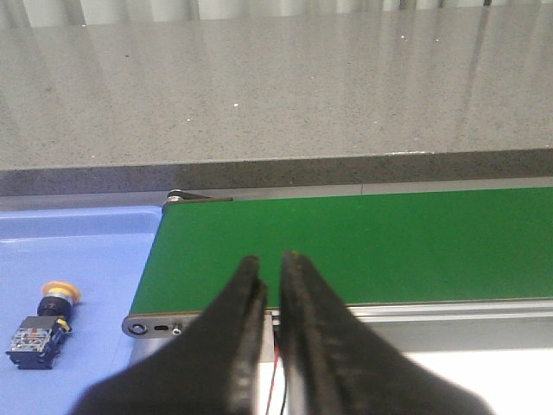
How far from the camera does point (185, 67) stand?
0.776 meters

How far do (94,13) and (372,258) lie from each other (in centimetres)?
95.2

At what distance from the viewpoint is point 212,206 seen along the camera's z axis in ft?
1.540

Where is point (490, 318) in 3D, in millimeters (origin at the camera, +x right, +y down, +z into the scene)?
(180, 110, 362)

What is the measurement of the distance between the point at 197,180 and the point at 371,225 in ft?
0.711

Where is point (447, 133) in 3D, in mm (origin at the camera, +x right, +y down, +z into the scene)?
(210, -67, 526)

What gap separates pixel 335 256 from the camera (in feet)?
1.307

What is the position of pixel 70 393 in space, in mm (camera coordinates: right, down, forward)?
(-183, 182, 378)

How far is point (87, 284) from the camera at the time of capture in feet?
1.578

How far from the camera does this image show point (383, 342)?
0.075 m

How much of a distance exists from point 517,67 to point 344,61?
0.277 meters

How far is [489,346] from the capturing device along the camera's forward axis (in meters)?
0.394

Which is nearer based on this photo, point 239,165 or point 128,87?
point 239,165

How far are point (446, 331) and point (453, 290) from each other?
73mm

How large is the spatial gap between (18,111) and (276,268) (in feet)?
1.643

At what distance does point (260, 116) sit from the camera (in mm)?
594

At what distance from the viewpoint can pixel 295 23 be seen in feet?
3.198

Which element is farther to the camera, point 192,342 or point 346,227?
point 346,227

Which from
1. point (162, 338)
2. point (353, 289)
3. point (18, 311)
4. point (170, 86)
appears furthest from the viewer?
point (170, 86)

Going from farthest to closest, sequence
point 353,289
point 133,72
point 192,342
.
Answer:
point 133,72 > point 353,289 > point 192,342

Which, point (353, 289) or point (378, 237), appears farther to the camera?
point (378, 237)

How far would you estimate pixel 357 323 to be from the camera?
8.2 centimetres

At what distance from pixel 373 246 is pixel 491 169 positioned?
0.206 meters
